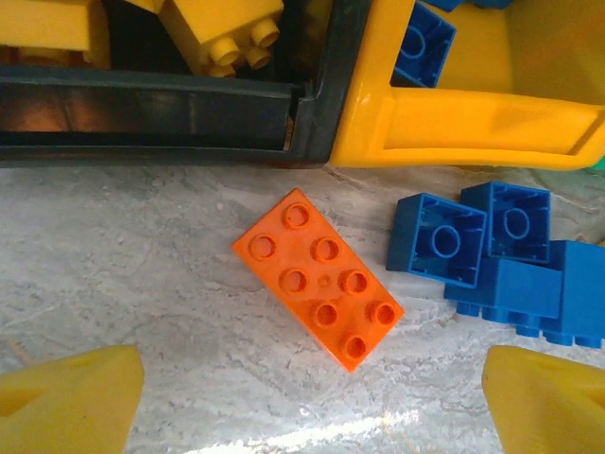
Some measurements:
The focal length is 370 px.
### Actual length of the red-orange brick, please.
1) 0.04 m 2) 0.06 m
2

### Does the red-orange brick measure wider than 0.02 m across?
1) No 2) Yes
2

